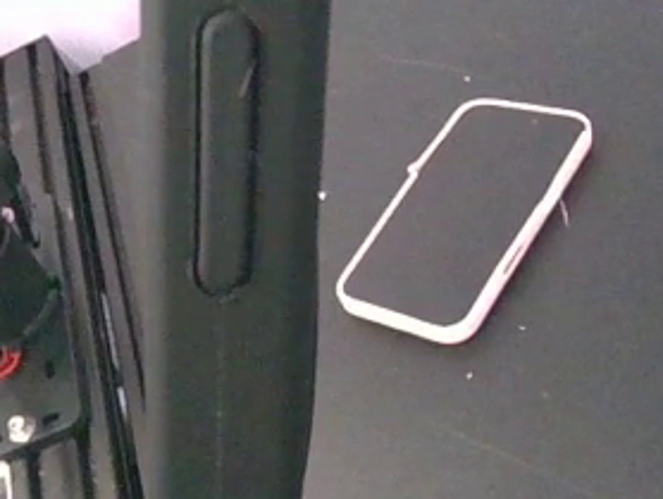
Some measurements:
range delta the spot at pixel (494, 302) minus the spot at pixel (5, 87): -0.277 m.
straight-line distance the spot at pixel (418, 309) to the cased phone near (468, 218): 0.059 m.
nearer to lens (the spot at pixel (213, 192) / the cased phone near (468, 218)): The spot at pixel (213, 192).
